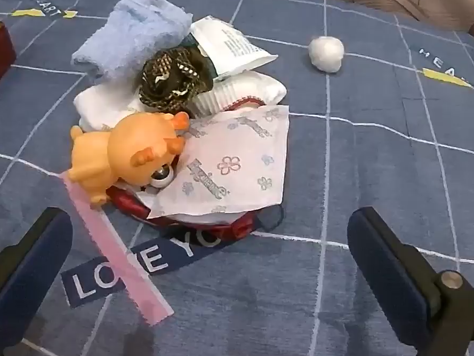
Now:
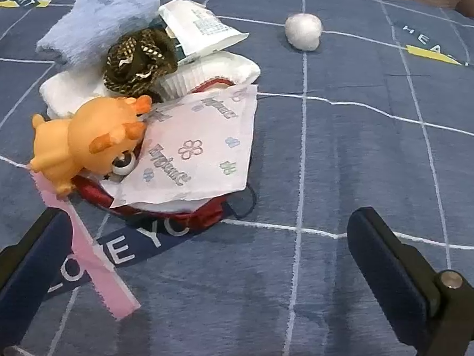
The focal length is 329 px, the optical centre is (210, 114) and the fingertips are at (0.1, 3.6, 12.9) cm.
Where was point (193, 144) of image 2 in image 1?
[231, 160]
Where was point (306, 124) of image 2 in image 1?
[329, 144]
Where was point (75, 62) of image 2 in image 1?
[112, 77]
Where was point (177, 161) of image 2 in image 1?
[216, 176]
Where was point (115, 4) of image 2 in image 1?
[150, 21]
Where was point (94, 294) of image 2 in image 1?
[128, 301]
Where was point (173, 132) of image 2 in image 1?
[210, 148]
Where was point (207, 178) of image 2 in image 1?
[245, 192]
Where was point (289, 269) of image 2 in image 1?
[313, 280]
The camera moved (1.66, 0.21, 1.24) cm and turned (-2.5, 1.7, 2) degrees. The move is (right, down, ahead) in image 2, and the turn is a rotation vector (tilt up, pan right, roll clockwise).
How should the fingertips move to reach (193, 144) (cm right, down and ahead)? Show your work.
Same point in image 1: (231, 160)
Lens distortion: small
Without the rotation = (231, 160) rotated by (2.5, -1.7, -2) degrees = (222, 145)
Shift in x = 222 - 193 = 29 px
Pixels from centre = 222 - 210 = 12 px
Depth = (focal length * move right - pixels from centre * move ahead) / shift = (329 * 1.66 - 12 * 1.24) / 29 = (546.14 - 14.88) / 29 = 531.26 / 29 = 18.3 cm
Right of the camera = (x - centre x) * depth / focal length = (193 - 210) * 18.3 / 329 = -0.9 cm
Down from the camera = (y - centre y) * depth / focal length = (144 - 114) * 18.3 / 329 = 1.7 cm
Offset = (right, down, depth) - fingertips = (-0.9, 1.7, 18.3) - (0.1, 3.6, 12.9) = (-1.0, -1.9, 5.4) cm
Would the fingertips close on that exact spot? no
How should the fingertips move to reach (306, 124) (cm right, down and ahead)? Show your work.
Same point in image 1: (329, 144)
Lens distortion: too large to triangulate
Depth by eye: about 26.1 cm
Right of the camera: about 7.9 cm
Down from the camera: about 0.8 cm
Offset = (right, down, depth) - fingertips = (7.9, 0.8, 26.1) - (0.1, 3.6, 12.9) = (7.8, -2.8, 13.2) cm
Would the fingertips close on that exact spot? no
